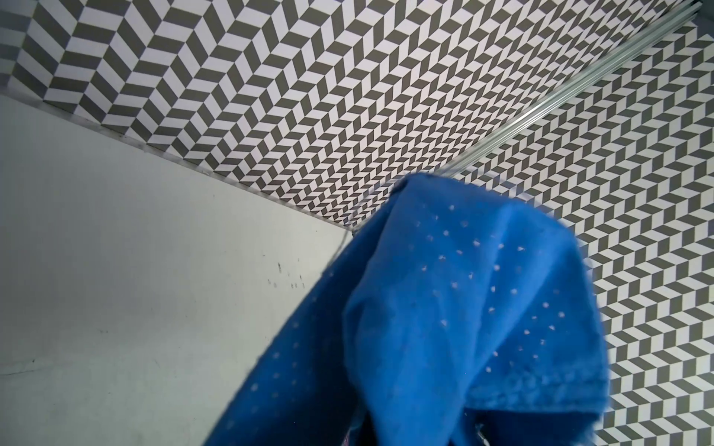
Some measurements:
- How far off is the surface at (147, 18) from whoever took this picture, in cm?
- Close to 30.3 cm.
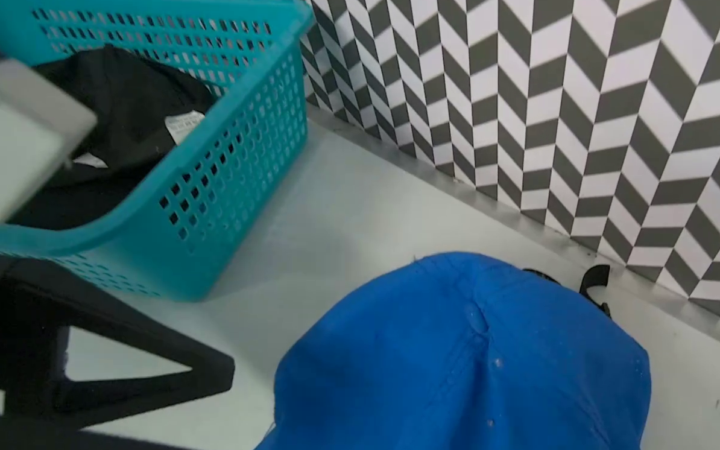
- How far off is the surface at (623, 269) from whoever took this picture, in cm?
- Close to 28.4 cm.
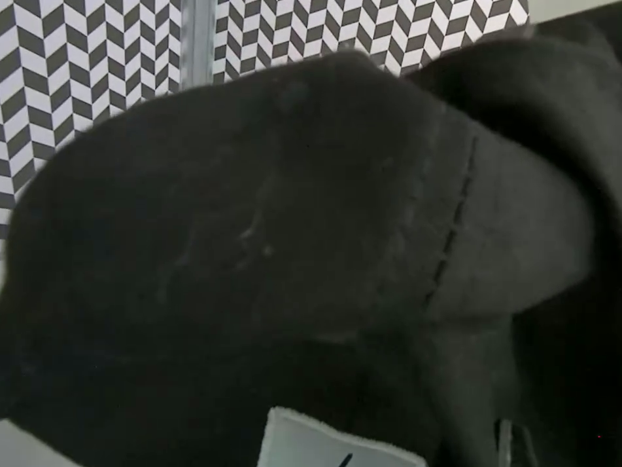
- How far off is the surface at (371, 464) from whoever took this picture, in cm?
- Close to 7.8 cm.
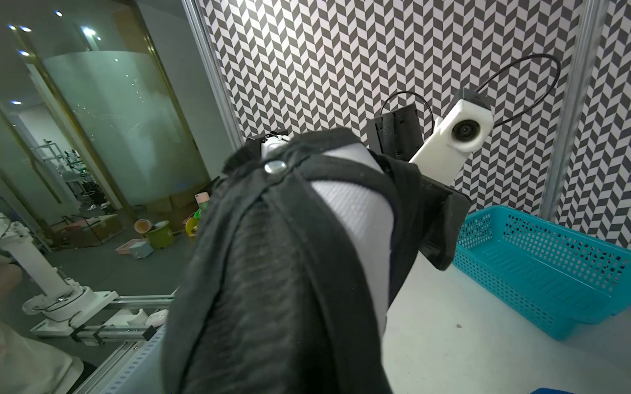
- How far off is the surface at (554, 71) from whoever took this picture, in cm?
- Close to 55.6 cm.
